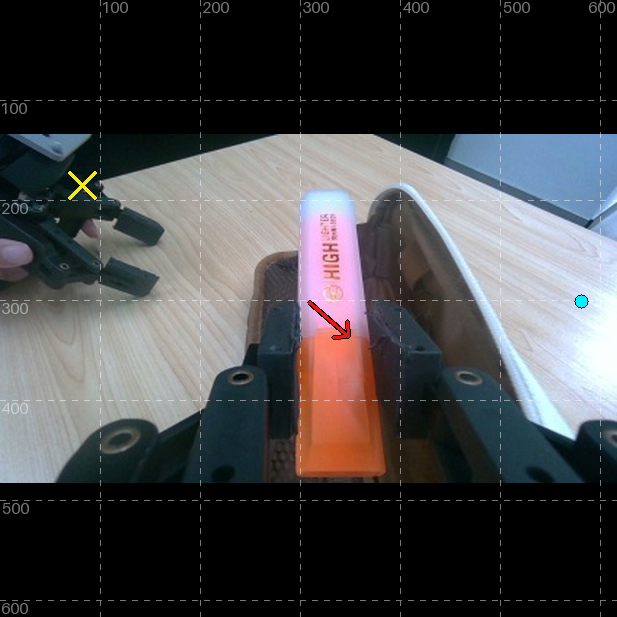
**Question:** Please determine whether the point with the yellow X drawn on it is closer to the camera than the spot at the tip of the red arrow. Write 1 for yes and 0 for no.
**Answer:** 0

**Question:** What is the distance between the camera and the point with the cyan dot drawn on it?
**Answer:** 28.1 centimetres.

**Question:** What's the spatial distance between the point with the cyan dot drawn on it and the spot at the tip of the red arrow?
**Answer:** 29.7 centimetres.

